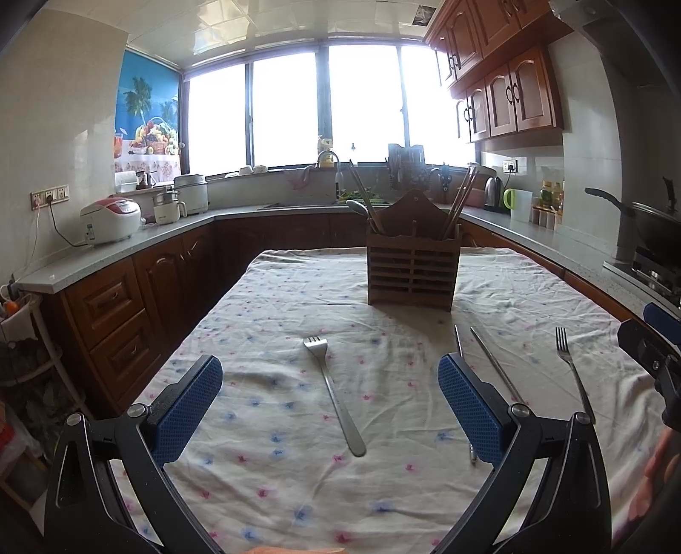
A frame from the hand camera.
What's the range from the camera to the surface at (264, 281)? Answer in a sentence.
Along the camera's viewing axis, the surface at (264, 281) is 54.3 centimetres out.
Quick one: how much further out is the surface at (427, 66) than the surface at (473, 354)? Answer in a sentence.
Along the optical axis, the surface at (427, 66) lies beyond the surface at (473, 354) by 131.5 centimetres.
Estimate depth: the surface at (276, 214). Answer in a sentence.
Seen from the camera, the surface at (276, 214) lies at a depth of 144.5 centimetres.
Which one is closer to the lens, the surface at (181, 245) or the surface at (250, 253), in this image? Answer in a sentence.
Comparing the surface at (181, 245) and the surface at (250, 253), the smaller distance from the camera belongs to the surface at (181, 245).
